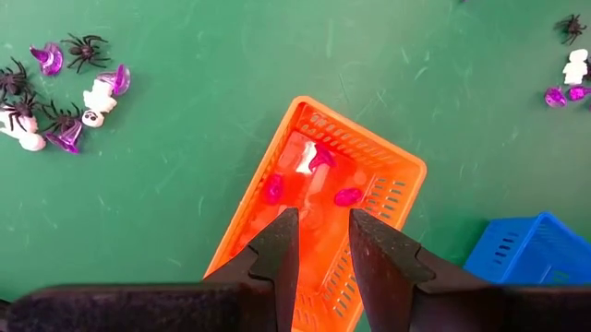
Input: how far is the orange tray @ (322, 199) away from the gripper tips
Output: approximately 0.157 meters
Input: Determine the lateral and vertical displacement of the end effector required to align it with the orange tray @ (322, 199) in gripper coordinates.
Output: 0.011 meters to the right / 0.061 meters down
